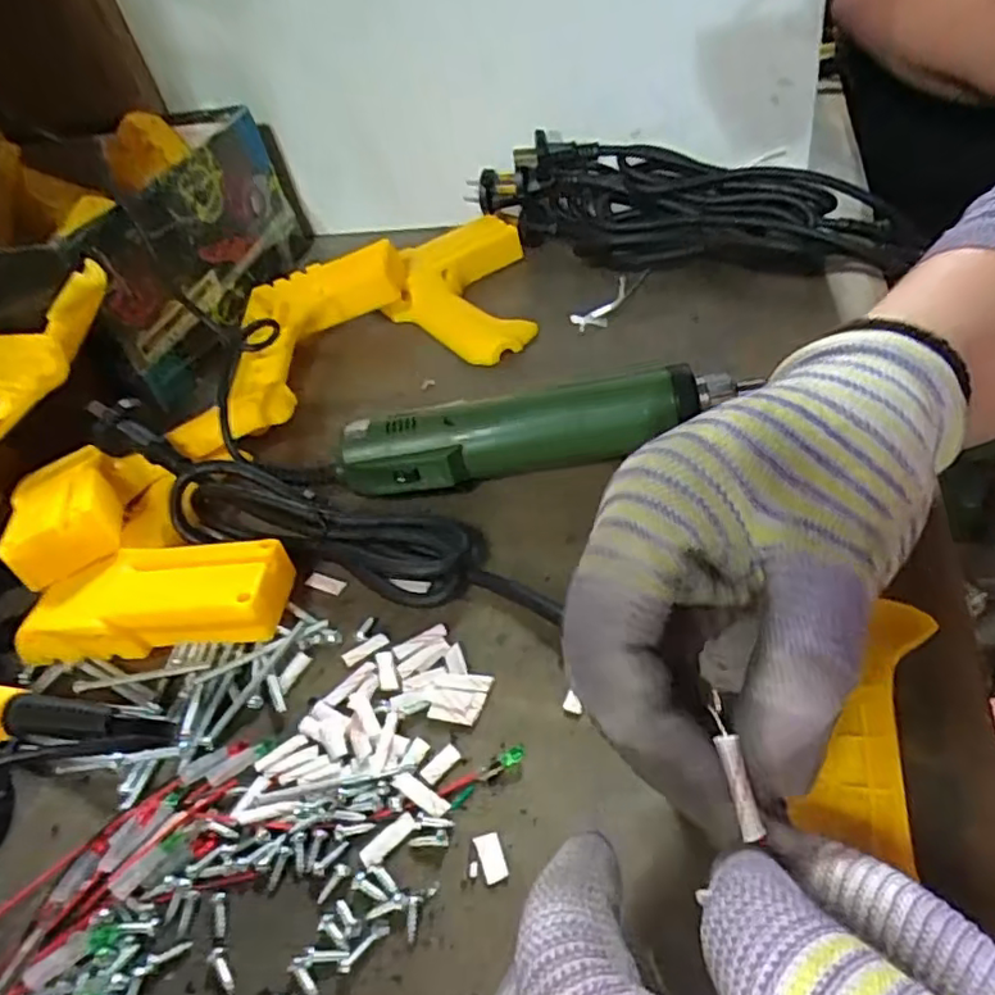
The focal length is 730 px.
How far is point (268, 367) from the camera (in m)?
0.451
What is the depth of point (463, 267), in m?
0.514
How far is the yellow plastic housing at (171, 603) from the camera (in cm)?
33.4
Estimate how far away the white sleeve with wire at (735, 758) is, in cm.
17.2
